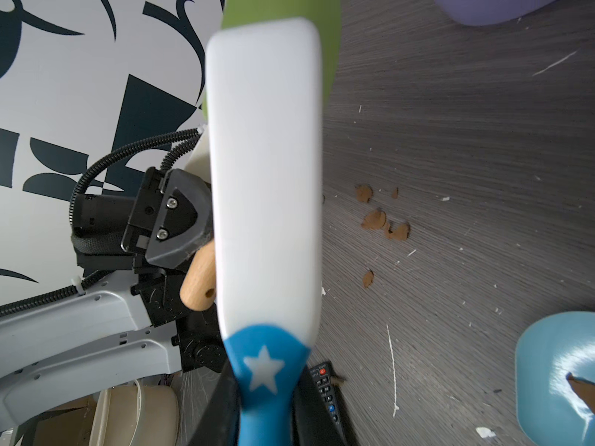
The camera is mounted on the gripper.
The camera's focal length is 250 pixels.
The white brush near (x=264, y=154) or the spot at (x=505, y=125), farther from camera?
the spot at (x=505, y=125)
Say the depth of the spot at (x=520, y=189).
0.217 meters
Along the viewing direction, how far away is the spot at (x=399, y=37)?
0.333 meters
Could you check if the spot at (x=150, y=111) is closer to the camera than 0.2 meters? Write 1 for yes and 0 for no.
0
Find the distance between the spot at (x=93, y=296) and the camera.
0.234 meters
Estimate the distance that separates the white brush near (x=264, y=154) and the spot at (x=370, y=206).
0.275 meters
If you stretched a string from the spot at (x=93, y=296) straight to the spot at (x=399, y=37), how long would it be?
0.455 meters
